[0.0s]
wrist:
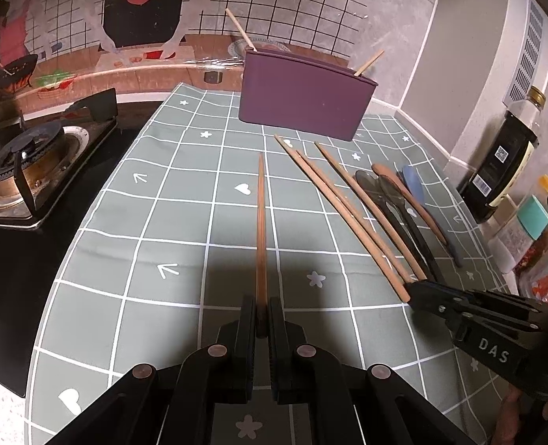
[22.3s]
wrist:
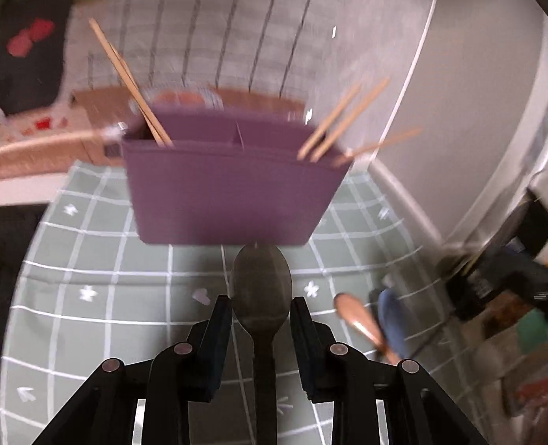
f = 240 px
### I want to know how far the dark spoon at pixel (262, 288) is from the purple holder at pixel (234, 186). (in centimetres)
9.1

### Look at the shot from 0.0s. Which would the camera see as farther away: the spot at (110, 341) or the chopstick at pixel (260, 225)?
chopstick at pixel (260, 225)

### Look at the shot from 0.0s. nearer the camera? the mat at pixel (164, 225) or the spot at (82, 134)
mat at pixel (164, 225)

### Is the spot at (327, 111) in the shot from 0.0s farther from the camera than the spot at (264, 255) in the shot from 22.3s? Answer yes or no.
Yes

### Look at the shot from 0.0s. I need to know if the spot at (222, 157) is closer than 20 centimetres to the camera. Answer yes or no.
No

